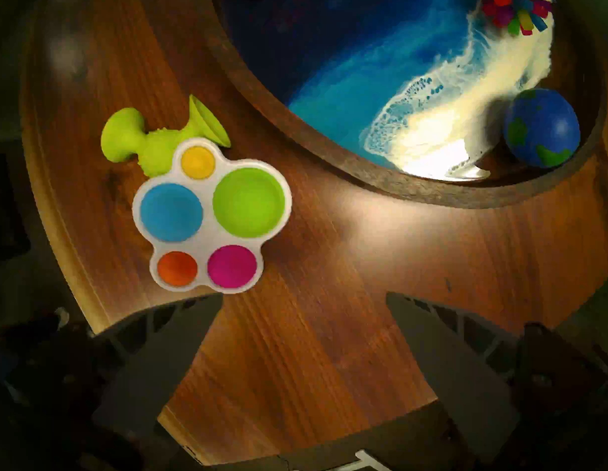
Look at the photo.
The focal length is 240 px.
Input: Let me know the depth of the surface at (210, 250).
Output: 20.8 centimetres or so.
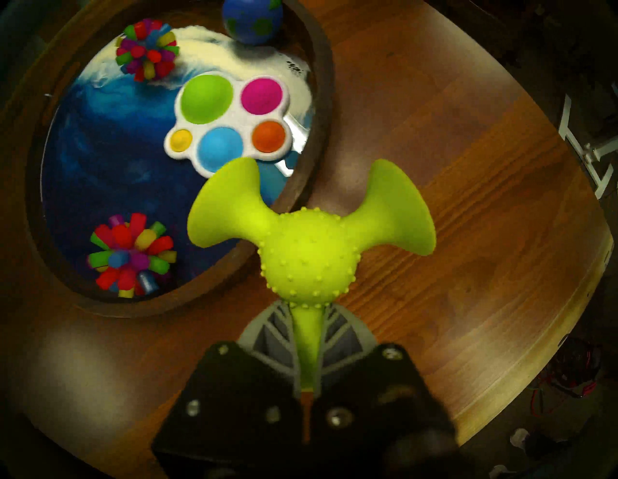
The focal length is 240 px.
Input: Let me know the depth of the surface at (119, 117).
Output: 24.2 centimetres or so.
